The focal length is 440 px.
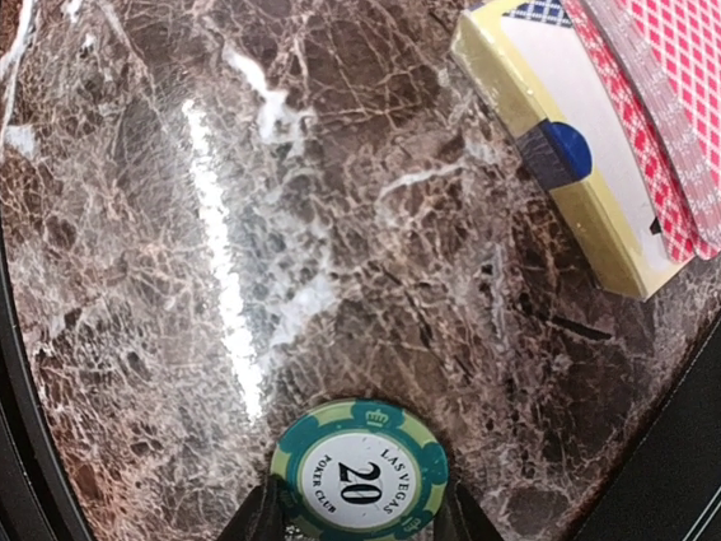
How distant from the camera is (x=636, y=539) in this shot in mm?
93

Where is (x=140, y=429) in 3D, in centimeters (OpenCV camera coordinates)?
(-5.6, 4.0, 9.6)

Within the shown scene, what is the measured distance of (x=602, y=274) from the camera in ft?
0.276

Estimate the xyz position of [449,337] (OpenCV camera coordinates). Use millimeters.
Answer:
(19, 15, 93)

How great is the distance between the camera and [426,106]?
0.090 m

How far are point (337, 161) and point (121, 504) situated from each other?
108 millimetres

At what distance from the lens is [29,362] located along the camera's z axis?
95 mm

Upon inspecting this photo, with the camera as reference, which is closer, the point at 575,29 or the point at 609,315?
the point at 575,29

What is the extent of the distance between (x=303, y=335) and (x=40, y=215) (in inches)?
3.05

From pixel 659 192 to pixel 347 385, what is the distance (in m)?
0.076

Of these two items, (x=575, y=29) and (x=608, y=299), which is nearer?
(x=575, y=29)

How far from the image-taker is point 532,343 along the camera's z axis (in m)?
0.092

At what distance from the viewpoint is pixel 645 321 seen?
0.300 ft

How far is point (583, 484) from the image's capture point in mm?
94

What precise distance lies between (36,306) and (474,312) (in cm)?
11.2

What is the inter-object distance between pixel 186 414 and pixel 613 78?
117mm

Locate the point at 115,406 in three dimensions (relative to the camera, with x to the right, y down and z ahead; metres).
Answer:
(-0.063, 0.034, 0.095)

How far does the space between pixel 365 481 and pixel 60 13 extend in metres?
0.149

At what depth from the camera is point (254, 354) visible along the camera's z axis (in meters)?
0.094

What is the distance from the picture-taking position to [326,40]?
0.089 metres

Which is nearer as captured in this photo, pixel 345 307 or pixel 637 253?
pixel 637 253
